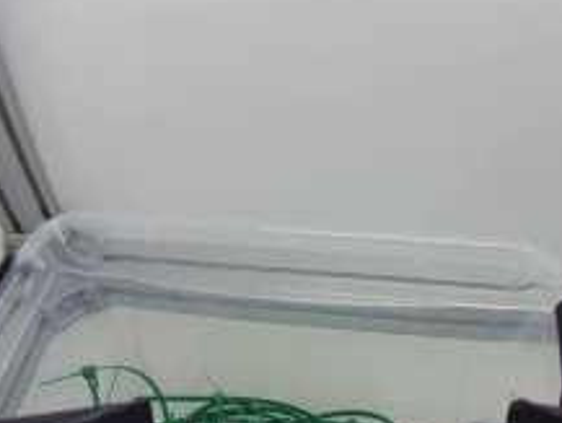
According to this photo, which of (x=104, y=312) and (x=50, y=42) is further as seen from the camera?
(x=50, y=42)

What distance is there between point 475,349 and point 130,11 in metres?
0.30

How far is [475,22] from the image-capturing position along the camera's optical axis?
32.6 centimetres

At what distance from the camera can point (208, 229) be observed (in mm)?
309

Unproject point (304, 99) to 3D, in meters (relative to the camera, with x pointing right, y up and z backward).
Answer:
(0.015, 0.075, -0.390)

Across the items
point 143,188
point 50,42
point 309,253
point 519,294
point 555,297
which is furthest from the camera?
point 143,188

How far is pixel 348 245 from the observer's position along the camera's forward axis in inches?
11.49

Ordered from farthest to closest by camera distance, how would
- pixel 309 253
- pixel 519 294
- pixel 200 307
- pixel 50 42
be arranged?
1. pixel 50 42
2. pixel 200 307
3. pixel 309 253
4. pixel 519 294

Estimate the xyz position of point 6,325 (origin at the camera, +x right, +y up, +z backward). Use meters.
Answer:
(-0.145, -0.057, -0.281)

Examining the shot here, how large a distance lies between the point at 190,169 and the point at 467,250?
24.3 cm

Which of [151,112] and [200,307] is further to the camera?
[151,112]

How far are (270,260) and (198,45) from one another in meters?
0.16

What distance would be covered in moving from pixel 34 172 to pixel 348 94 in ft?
0.86

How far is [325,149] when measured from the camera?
413mm

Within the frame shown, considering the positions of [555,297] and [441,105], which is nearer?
[555,297]

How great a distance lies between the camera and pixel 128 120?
432 mm

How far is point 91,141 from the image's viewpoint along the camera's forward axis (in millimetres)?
451

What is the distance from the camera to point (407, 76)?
0.36 metres

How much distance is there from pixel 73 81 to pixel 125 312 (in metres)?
0.18

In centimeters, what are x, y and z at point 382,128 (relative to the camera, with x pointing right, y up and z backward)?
(6.8, 5.7, -39.1)

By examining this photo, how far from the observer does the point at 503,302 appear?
277 mm

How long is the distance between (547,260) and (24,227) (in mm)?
405

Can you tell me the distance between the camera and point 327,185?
43.3 centimetres
